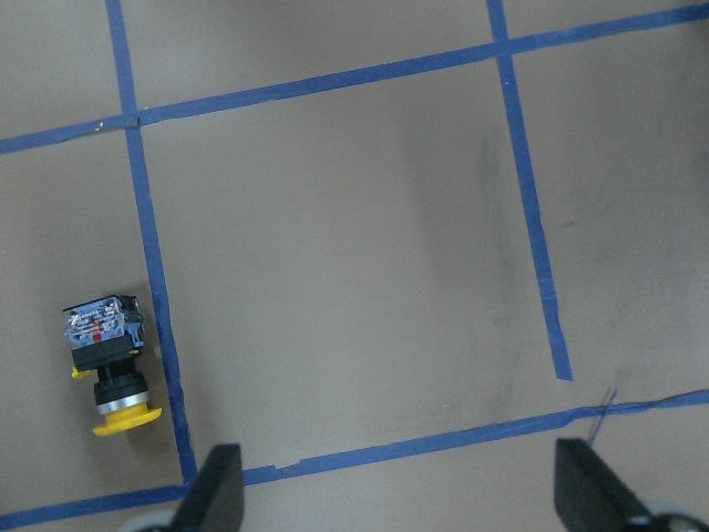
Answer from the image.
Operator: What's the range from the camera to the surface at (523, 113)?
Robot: 32.5cm
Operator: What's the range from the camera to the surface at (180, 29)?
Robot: 33.0cm
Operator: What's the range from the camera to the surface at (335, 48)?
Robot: 32.8cm
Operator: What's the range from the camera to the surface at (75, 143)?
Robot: 33.0cm
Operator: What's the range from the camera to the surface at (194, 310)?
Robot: 32.7cm
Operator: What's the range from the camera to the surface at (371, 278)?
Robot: 32.5cm
